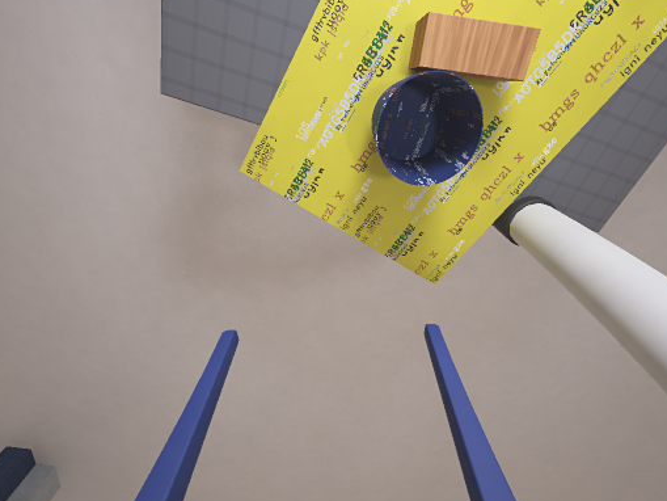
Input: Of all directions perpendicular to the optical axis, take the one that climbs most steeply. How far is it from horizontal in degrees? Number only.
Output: 28
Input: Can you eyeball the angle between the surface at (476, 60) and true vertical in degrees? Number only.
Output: 90
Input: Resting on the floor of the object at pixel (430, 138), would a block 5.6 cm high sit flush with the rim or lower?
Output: Yes.
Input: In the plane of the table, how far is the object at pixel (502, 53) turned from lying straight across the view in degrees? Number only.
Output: 5
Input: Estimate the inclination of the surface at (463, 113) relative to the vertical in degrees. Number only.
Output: 3
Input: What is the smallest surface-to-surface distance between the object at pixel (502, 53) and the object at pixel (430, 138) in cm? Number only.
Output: 0.7
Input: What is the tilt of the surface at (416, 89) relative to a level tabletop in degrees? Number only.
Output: 0
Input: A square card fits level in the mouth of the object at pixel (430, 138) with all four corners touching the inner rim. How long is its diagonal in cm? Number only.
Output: 12.2
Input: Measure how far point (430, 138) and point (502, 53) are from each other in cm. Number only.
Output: 13.6
